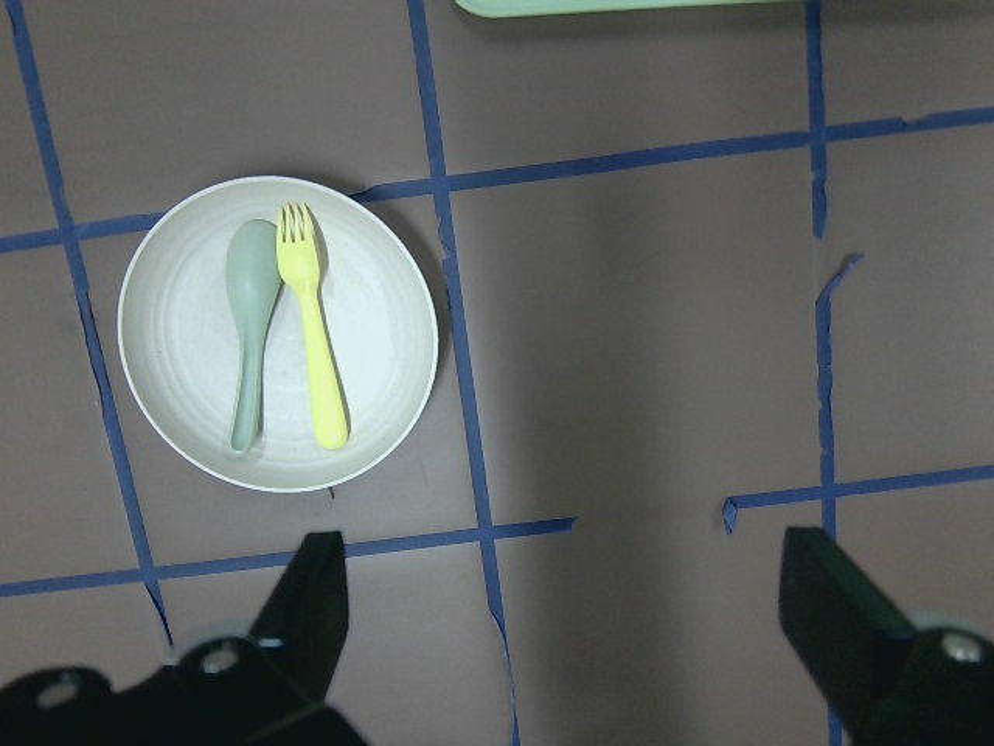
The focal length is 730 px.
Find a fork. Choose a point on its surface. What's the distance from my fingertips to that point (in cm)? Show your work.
Where the fingertips would meet: at (562, 547), depth ≈ 15.9 cm
Fork: at (298, 263), depth ≈ 45.3 cm
Ahead = object depth - fingertip depth = 45.3 - 15.9 = 29.4 cm
Right of the fingertips ≈ -14.3 cm
Down from the fingertips ≈ -10.6 cm
Total distance = √(ahead² + right² + down²) = √(29.4² + (-14.3)² + (-10.6)²) = 34.4 cm
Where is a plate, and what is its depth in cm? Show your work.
Pixel: (177, 338)
Edges: (161, 218), (392, 449)
Apparent size = √((392 - 161)² + (449 - 218)²) = 327 px
Actual size ≈ 19.9 cm
Distance from the camera = focal length · actual size / apparent size = 730 · 19.9 / 327 = 44.4 cm
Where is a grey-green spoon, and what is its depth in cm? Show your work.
Pixel: (253, 280)
Edges: (253, 221), (253, 440)
Apparent size = 440 - 221 = 219 px
Actual size ≈ 14.4 cm
Distance from the camera = focal length · actual size / apparent size = 730 · 14.4 / 219 = 48.0 cm
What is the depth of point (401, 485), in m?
0.501
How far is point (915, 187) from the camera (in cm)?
46.0
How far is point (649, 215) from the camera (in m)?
0.462
